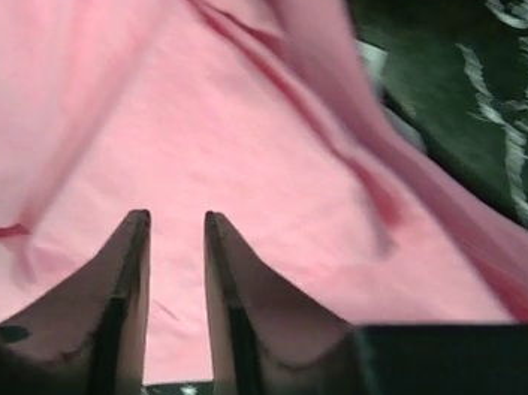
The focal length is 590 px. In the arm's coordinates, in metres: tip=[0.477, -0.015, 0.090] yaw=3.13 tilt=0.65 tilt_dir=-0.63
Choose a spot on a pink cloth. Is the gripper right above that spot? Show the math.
Pink cloth: at (151, 53)
Where the gripper would land: (275, 124)
Offset right in the picture ≈ -0.047 m
Offset up in the picture ≈ 0.017 m
Picture right, in the arm's axes = (cos(yaw), sin(yaw)) = (cos(3.13), sin(3.13)) = (-1.000, 0.012)
Picture up, in the arm's axes = (-sin(yaw), cos(yaw)) = (-0.012, -1.000)
Move = offset right × picture right + offset up × picture up = -0.047 × (-1.000, 0.012) + 0.017 × (-0.012, -1.000) = (0.047, -0.018) m
Goal = tip + move = (0.477, -0.015) + (0.047, -0.018) = (0.524, -0.033) m
Distance to move = √(0.047² + (-0.018)²) = 0.050 m
Lined up (within 0.02 m)? 0.050 ≥ 0.02, so no
